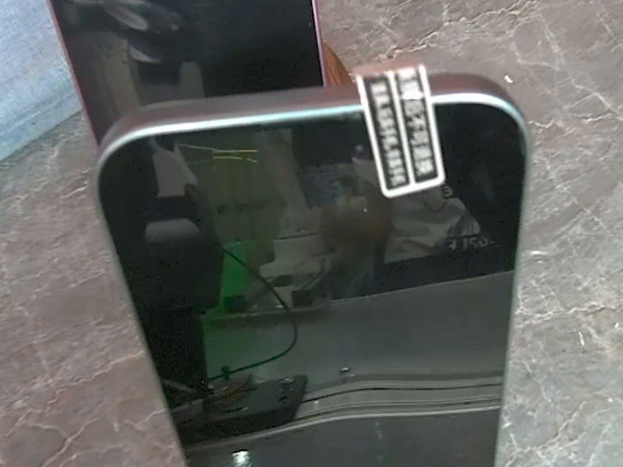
Camera-to-surface at (299, 433) range? -> 13.5 cm.
For the log: distance between the surface at (598, 384) and the surface at (527, 48)? -> 12.7 cm.
What's the camera's distance to the surface at (527, 48)? -> 24.4 cm.
How far into the scene is the surface at (602, 142), counting from the camera? -> 23.2 cm.
What's the camera depth reading for the surface at (509, 66)? -> 24.3 cm.
